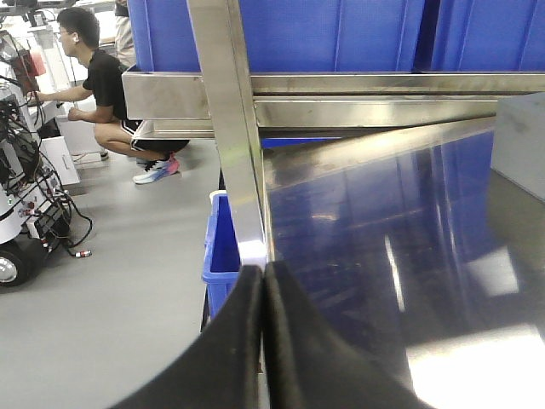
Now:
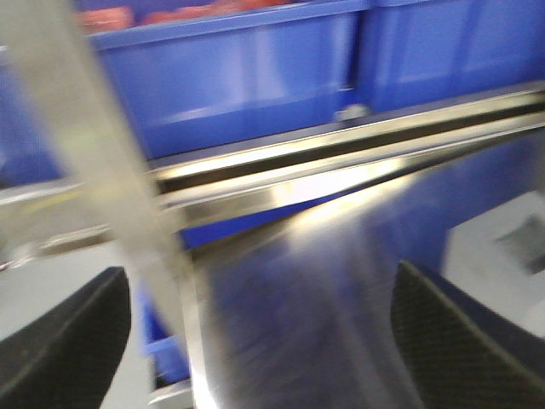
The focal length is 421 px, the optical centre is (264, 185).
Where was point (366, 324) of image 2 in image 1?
[412, 184]
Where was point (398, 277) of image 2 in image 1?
on the gripper
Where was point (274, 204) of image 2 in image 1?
[344, 122]
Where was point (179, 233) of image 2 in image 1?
[261, 132]
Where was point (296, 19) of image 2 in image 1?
out of view
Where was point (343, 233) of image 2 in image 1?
[402, 144]
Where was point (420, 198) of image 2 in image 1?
[477, 130]
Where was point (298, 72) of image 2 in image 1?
[382, 24]
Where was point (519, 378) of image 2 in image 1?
on the gripper
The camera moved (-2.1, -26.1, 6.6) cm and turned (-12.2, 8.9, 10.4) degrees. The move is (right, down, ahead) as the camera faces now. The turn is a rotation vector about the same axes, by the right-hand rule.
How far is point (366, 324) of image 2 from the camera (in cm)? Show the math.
Same point in image 1: (412, 184)
Lens distortion: small
Corrected for the turn = (412, 184) rotated by (12.2, -8.9, -10.4) degrees = (334, 74)
Disparity in y = 74 - 324 = -250 px
Pixels from centre = 74 - 185 = -111 px
Depth = (focal length * move down - pixels from centre * move ahead) / disparity = (421 * (-26.1) - (-111) * 6.6) / (-250) = (-10988.1 - (-732.6)) / (-250) = -10255.5 / (-250) = 41.0 cm
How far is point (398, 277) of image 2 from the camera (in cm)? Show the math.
Same point in image 1: it moves with the camera, so can't triangulate
Depth ≈ 12.0 cm
